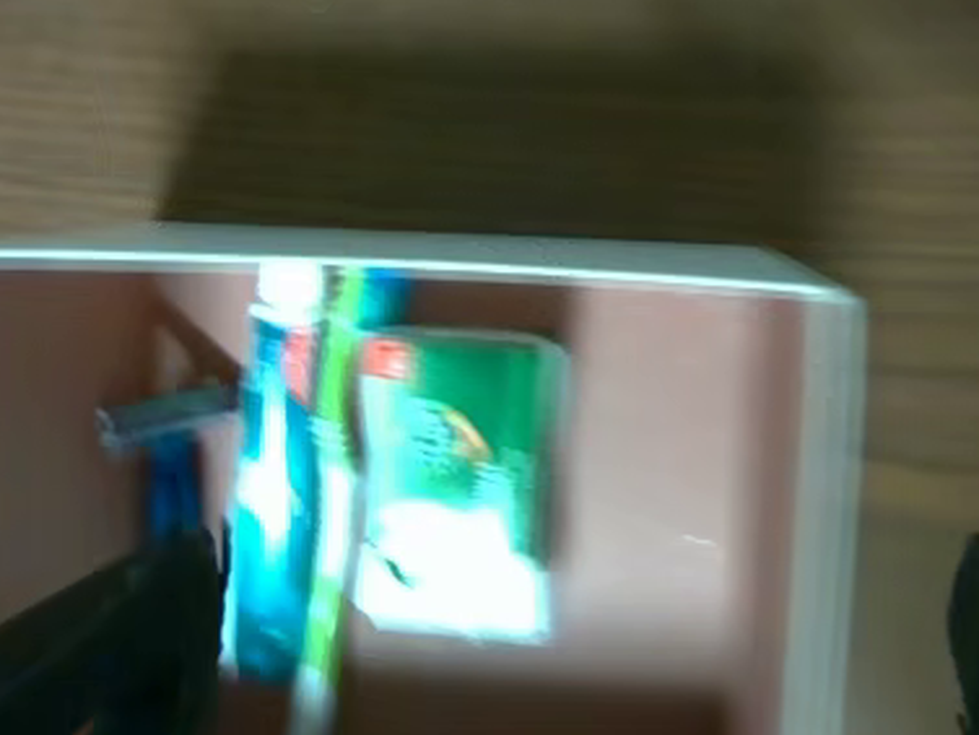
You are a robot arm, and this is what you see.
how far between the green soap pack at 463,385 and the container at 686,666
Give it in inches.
4.7

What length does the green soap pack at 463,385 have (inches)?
3.5

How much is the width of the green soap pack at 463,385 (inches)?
2.0

